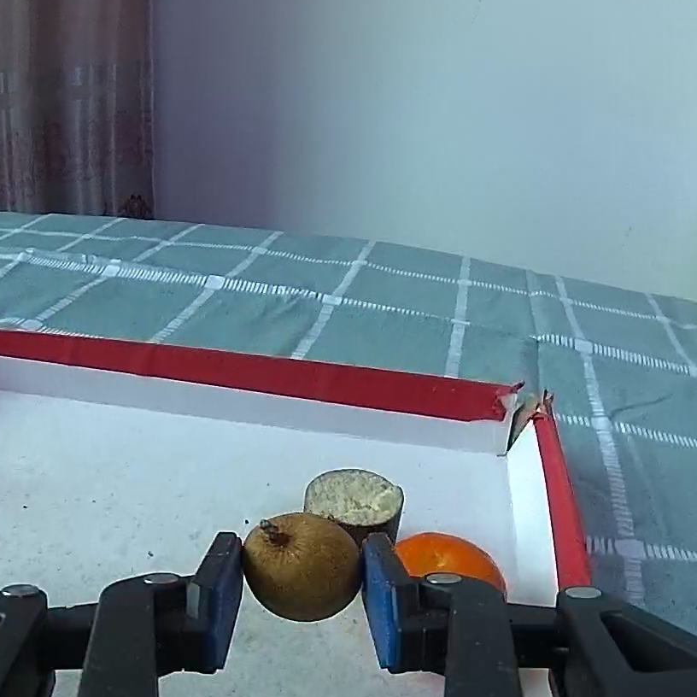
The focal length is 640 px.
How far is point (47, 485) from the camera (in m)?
0.255
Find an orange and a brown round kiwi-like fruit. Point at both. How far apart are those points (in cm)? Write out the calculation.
Orange: pixel (428, 553), depth ≈ 19.0 cm
Brown round kiwi-like fruit: pixel (300, 560), depth ≈ 12.7 cm
Gap across the image ≈ 4.2 cm
Depth gap = 19.0 − 12.7 = 6.3 cm
Total distance = √(gap across the image² + depth gap²) = √(4.2² + 6.3²) = 7.6 cm
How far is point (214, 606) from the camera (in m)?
0.099
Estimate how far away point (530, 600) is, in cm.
20.7
